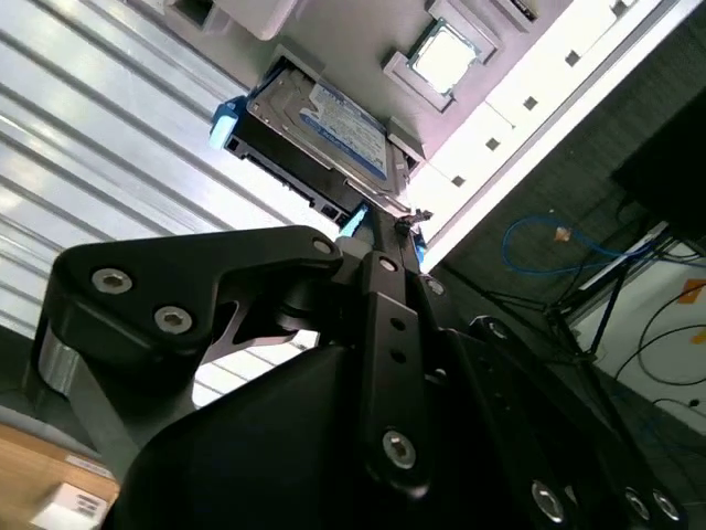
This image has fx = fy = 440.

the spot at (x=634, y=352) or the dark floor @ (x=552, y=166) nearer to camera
dark floor @ (x=552, y=166)
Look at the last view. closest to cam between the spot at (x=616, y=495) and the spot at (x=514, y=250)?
spot at (x=616, y=495)
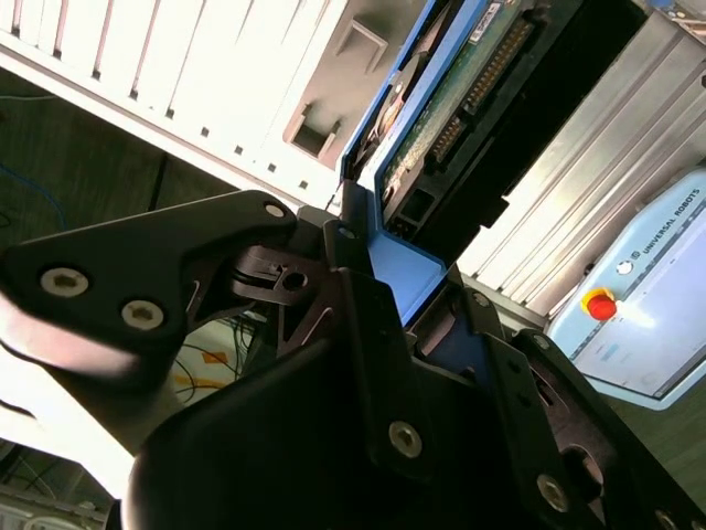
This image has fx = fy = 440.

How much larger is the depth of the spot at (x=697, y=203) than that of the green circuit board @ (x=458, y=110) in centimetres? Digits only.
32.2
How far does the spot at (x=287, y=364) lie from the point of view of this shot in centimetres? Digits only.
7.8
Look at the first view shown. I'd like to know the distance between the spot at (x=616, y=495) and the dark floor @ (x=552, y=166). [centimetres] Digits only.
126.4
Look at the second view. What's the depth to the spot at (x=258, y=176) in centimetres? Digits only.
49.3
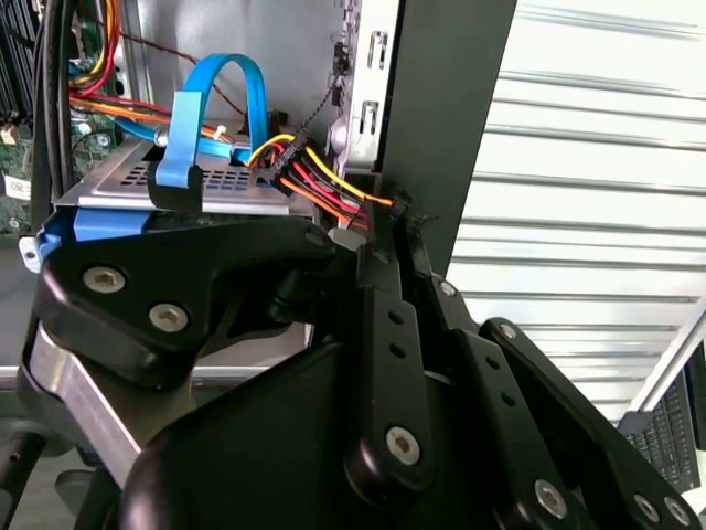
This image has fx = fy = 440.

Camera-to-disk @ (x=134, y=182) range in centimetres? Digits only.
20.1
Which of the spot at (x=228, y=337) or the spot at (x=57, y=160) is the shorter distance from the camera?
spot at (x=228, y=337)
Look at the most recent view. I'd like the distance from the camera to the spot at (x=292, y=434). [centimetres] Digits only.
6.5
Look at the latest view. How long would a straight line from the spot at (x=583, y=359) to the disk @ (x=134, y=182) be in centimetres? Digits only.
48.8
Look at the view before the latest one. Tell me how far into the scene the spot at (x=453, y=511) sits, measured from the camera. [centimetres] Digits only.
6.9
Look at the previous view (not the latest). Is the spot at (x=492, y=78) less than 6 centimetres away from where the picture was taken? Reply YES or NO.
NO.
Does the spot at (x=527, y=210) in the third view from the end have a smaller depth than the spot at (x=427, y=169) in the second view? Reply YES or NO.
NO.
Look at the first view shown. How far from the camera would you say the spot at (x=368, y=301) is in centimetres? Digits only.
9.8
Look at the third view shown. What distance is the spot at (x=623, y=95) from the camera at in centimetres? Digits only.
33.3
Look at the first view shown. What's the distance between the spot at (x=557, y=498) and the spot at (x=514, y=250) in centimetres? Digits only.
136.3
